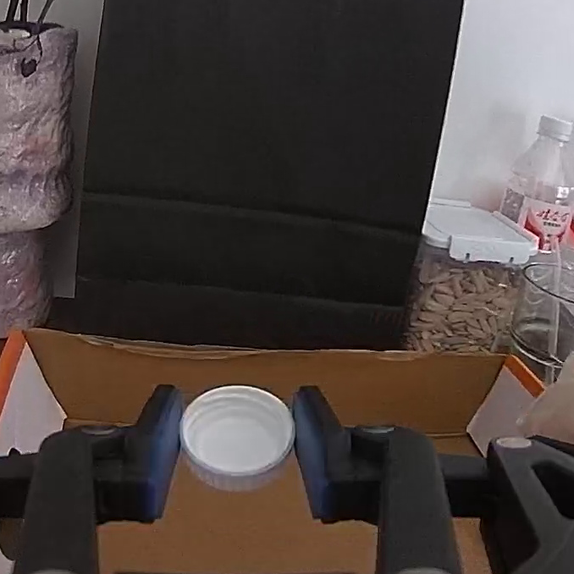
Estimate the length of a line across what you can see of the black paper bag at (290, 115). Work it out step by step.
Physical size ≈ 24.8 cm
Edge pixels: (94, 88), (439, 137)
Size in the image = sqrt((439 - 94)^2 + (137 - 88)^2) = 348 px
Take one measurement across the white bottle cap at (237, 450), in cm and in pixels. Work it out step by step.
Physical size ≈ 2.3 cm
Edge pixels: (237, 385), (237, 490)
Size in the image = 490 - 385 = 105 px
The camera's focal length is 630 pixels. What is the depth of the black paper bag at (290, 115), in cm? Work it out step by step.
Distance from the camera = focal length * physical size / size in the image = 630 * 24.8 / 348 = 44.9 cm
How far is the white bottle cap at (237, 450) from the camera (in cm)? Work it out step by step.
Distance from the camera = focal length * physical size / size in the image = 630 * 2.3 / 105 = 13.8 cm
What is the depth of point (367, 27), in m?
0.42
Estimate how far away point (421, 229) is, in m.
0.46
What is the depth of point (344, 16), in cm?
41.9
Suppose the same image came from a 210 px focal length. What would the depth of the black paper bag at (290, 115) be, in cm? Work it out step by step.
Distance from the camera = focal length * physical size / size in the image = 210 * 24.8 / 348 = 15.0 cm
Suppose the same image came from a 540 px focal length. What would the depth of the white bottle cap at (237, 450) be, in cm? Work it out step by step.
Distance from the camera = focal length * physical size / size in the image = 540 * 2.3 / 105 = 11.8 cm
